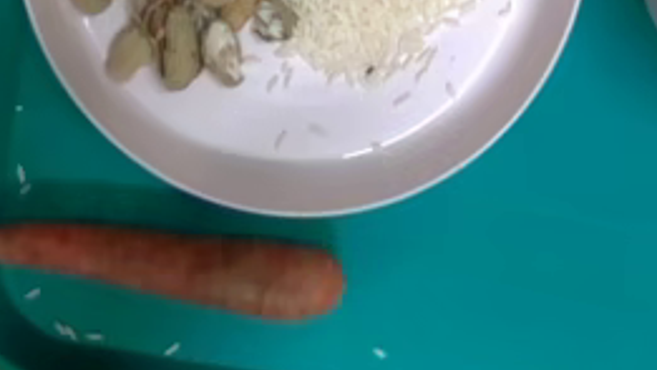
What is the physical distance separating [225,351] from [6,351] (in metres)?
0.078

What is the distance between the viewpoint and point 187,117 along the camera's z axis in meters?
0.285

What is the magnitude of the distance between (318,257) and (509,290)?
8.3 cm

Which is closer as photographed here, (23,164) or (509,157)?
(23,164)

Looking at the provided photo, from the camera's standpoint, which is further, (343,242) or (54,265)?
(343,242)

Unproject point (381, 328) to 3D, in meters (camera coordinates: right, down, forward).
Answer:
(0.020, 0.055, 0.315)

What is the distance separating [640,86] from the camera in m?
0.305

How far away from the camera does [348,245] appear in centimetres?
30.5

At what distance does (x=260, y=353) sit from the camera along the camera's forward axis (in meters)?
0.311

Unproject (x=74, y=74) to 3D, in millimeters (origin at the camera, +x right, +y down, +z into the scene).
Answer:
(-83, -36, 265)

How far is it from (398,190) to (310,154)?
0.034 meters

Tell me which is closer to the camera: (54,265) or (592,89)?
(54,265)

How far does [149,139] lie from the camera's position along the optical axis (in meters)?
0.278

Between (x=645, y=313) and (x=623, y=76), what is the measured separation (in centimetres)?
9.5

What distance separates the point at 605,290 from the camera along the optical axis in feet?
1.057

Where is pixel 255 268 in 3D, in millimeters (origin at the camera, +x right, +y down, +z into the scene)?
(-25, 28, 275)

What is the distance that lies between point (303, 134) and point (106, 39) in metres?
0.075

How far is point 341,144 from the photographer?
29.4 cm

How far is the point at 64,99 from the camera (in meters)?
0.281

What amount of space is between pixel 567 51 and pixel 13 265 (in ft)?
0.705

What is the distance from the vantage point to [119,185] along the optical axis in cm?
29.0
